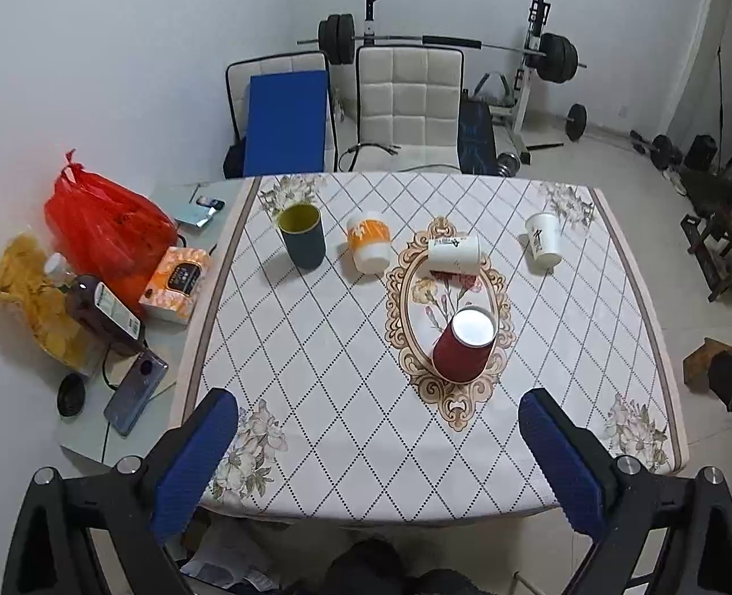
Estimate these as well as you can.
> What's the z-distance of the table located at (643, 300) from the camera? (in cm) No need to be exact. Don't use digits.
fifty-seven centimetres
> Now find how far the spot at pixel (438, 188) is from the table located at (643, 300). (in cm) No need to be exact. Don't use digits.
fifty-two centimetres
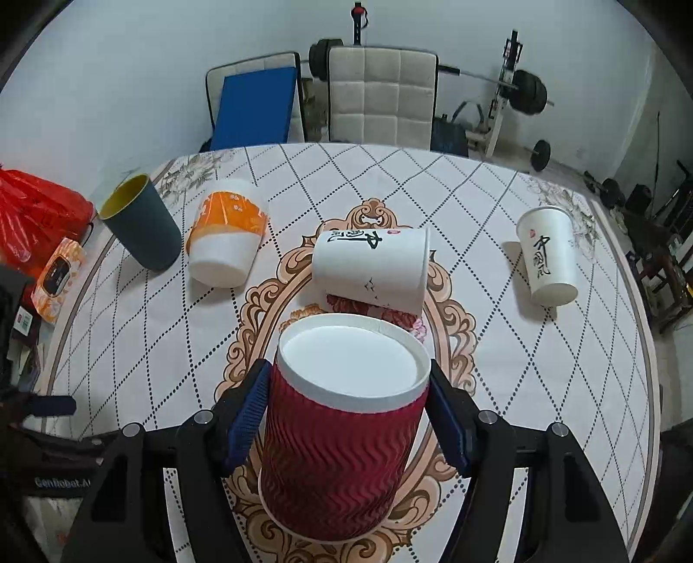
> What's the z-distance of the orange-and-white cup located at (225, 236) from the camera? (in cm) No need to be exact. Don't use digits.
twenty-one centimetres
> Now find how far the orange-and-white cup located at (225, 236) is from the spot at pixel (554, 345). (in cm) No need to be exact. Don't use digits.
thirty-three centimetres
